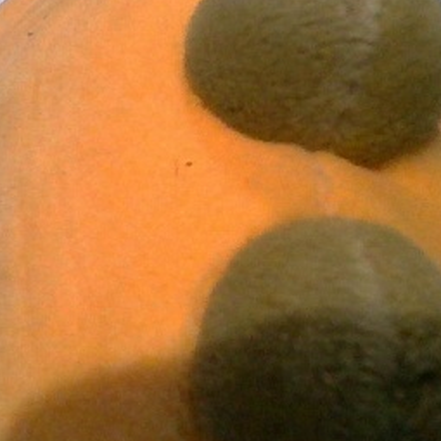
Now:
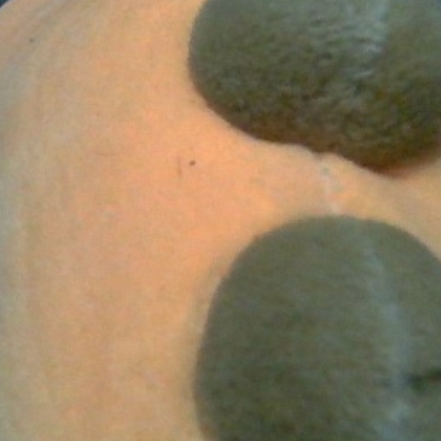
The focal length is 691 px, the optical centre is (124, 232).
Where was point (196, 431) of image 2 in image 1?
moved
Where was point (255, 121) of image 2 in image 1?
moved
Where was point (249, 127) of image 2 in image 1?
moved
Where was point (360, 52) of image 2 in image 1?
moved
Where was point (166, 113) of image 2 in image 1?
moved
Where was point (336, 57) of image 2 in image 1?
moved
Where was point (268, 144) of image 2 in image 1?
moved
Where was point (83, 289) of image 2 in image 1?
moved
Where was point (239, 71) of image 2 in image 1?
moved
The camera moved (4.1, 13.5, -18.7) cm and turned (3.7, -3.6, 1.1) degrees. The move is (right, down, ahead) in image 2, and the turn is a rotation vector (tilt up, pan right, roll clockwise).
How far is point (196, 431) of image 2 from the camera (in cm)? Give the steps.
Match in image 1: it moved, so can't triangulate
Depth by eye ≈ 5.2 cm
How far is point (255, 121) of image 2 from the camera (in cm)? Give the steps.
Match in image 1: it moved, so can't triangulate
Depth by eye ≈ 6.0 cm
